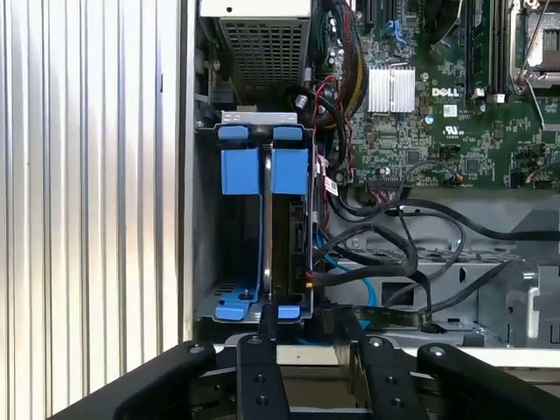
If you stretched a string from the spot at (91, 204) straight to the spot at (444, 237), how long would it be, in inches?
Approx. 14 in
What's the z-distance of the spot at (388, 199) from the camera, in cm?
Approx. 33 cm
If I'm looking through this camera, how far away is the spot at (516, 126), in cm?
Approx. 34 cm
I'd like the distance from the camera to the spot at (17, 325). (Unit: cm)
Approx. 36 cm
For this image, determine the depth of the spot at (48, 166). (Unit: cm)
Approx. 36 cm
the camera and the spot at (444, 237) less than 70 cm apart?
Yes
